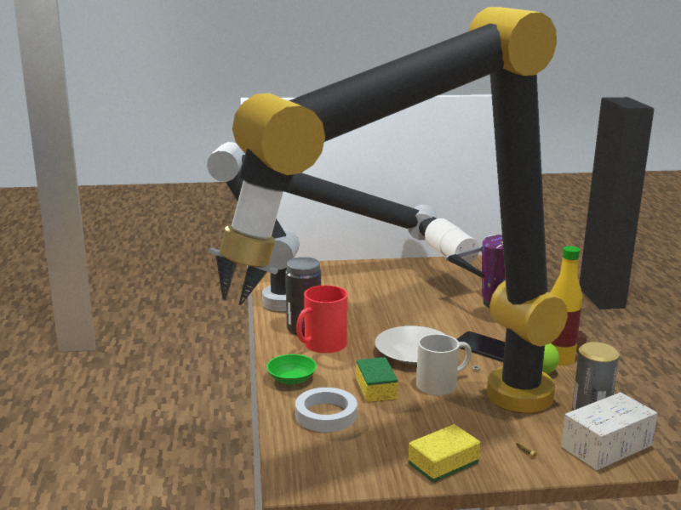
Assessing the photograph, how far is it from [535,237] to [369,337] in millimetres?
496

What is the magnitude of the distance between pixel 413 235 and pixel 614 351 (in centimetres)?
69.4

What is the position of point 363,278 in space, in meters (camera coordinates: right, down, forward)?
(0.057, 0.057, 2.026)

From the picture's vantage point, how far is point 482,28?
1212mm

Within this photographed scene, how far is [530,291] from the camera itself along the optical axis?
1.395 metres

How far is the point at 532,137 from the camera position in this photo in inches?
50.51

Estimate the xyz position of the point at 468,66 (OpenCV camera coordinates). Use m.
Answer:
(0.181, -0.266, 1.182)

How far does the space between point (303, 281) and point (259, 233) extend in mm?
579

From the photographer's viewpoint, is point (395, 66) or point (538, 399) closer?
point (395, 66)

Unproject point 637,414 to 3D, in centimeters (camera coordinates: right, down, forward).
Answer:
(47.6, 25.6, 134.4)

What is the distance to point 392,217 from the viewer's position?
6.453ft

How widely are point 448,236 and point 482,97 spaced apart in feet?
1.246

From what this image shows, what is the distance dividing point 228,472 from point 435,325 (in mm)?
1328

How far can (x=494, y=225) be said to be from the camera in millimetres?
2153

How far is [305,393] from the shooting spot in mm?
1474

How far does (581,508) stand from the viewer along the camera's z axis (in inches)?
104.75

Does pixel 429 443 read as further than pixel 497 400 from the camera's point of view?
No

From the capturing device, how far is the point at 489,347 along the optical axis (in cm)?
167.6

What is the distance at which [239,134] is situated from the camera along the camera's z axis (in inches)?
43.75

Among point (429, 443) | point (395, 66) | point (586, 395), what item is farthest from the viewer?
point (586, 395)

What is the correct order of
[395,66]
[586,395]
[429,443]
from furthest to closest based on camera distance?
[586,395]
[429,443]
[395,66]

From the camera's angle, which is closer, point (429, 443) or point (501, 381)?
point (429, 443)

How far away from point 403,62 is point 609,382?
2.160 ft
